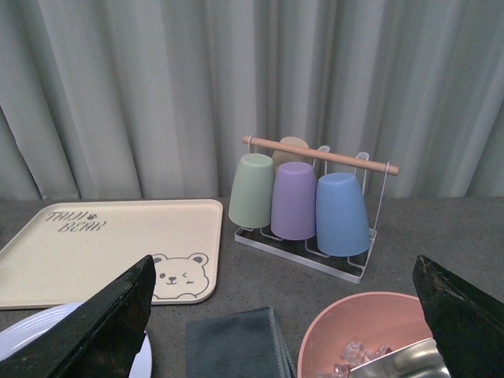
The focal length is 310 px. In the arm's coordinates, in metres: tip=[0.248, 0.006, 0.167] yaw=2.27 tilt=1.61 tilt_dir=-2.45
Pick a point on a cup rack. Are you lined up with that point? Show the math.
Cup rack: pixel (346, 160)
Spot straight below the gripper: below the picture
Offset right in the picture ≈ 0.129 m
Offset up in the picture ≈ 0.360 m
Picture right, in the arm's axes = (cos(yaw), sin(yaw)) = (cos(2.27), sin(2.27)) = (-0.644, 0.765)
Picture up, in the arm's axes = (-sin(yaw), cos(yaw)) = (-0.765, -0.644)
Move = offset right × picture right + offset up × picture up = 0.129 × (-0.644, 0.765) + 0.360 × (-0.765, -0.644) = (-0.358, -0.133) m
New position = tip + move = (0.248, 0.006) + (-0.358, -0.133) = (-0.110, -0.127) m
Distance to move = √((-0.358)² + (-0.133)²) = 0.382 m
Lined up (within 0.02 m)? 0.382 ≥ 0.02, so no
